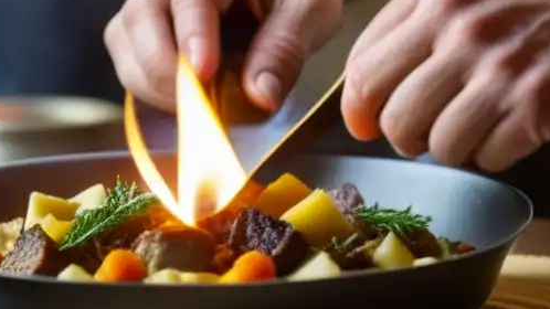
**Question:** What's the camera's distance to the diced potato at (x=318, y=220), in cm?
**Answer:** The distance between the lens and the diced potato at (x=318, y=220) is 119.4 cm.

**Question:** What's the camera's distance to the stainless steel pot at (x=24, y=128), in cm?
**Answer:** The distance between the lens and the stainless steel pot at (x=24, y=128) is 158.1 cm.

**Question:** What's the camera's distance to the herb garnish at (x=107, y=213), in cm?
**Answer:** The distance between the lens and the herb garnish at (x=107, y=213) is 120.1 cm.

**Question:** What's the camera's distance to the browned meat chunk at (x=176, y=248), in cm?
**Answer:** The distance between the lens and the browned meat chunk at (x=176, y=248) is 115.8 cm.

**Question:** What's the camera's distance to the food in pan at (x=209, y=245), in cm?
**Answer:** The distance between the lens and the food in pan at (x=209, y=245) is 117.0 cm.

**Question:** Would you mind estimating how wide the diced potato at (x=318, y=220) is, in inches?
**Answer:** Edge to edge, the diced potato at (x=318, y=220) spans 1.1 in.

